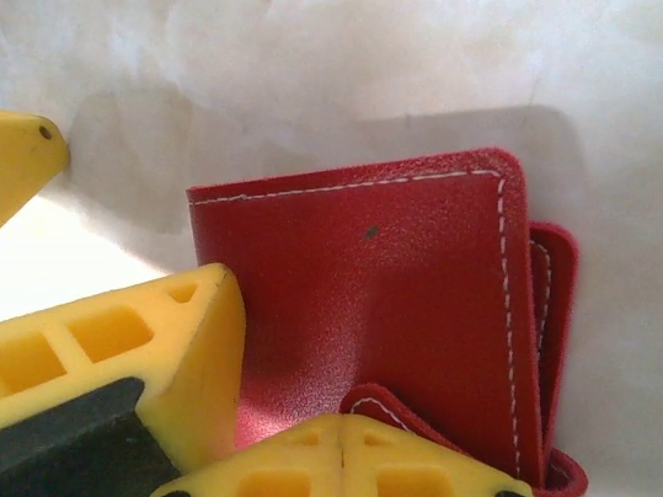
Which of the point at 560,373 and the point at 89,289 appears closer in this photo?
the point at 560,373

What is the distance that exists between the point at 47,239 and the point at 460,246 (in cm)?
16.8

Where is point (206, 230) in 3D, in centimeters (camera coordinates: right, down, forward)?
(-2.7, -0.4, 10.3)

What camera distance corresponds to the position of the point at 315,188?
0.085 meters

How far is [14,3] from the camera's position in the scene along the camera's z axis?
0.151 meters

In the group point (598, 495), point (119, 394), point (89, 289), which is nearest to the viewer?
point (119, 394)

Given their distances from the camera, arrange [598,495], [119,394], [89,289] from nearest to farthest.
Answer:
[119,394], [598,495], [89,289]

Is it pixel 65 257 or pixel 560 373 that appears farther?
pixel 65 257

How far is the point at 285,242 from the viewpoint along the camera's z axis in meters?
0.091

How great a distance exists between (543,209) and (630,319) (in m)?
0.021

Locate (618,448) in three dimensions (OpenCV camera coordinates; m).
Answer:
(0.048, 0.033, 0.078)

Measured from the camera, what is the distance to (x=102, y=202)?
152 millimetres

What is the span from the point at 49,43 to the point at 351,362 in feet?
0.434

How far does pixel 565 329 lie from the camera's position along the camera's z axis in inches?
2.93

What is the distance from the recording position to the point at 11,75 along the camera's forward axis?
16.5 centimetres

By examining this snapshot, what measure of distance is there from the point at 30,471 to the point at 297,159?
0.070m

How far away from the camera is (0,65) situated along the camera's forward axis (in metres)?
0.168

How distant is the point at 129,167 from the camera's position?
0.139 meters

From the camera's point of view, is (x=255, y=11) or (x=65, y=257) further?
(x=65, y=257)

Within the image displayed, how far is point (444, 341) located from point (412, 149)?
3.4 cm

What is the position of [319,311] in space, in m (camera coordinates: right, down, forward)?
(-0.002, 0.012, 0.090)

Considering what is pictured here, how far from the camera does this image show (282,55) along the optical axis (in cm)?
9.7
